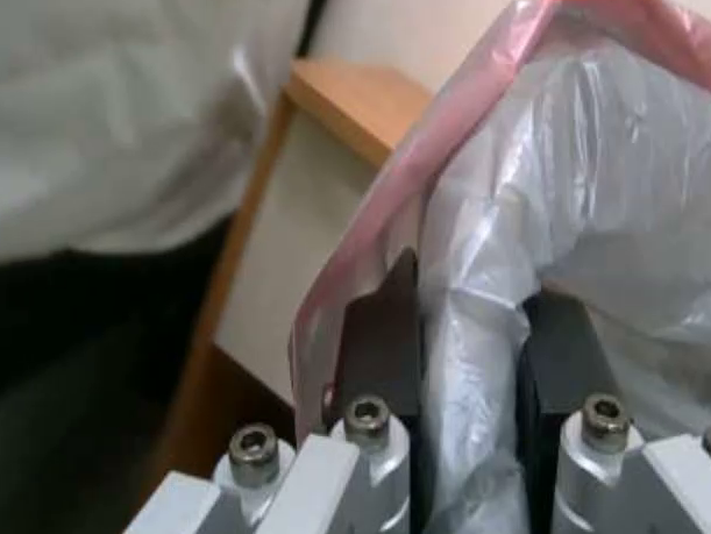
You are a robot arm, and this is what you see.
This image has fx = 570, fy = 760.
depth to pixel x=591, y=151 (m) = 0.117
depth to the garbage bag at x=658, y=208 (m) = 0.120
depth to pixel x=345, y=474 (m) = 0.081
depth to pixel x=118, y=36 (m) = 0.222
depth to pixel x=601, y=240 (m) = 0.120
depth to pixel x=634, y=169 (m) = 0.118
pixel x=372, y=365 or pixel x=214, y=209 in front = pixel x=372, y=365
